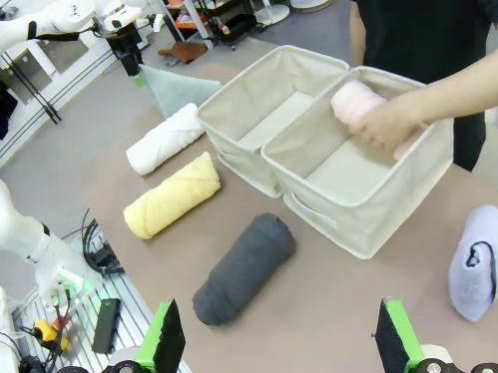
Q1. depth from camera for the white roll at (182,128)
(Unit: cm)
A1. About 85.7 cm.

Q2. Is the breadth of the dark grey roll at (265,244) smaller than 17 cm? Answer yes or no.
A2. Yes.

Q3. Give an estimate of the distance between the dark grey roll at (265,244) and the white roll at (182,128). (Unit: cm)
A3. About 43.5 cm.

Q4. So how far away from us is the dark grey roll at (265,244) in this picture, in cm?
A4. About 57.9 cm.

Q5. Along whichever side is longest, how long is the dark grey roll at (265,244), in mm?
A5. About 209 mm.

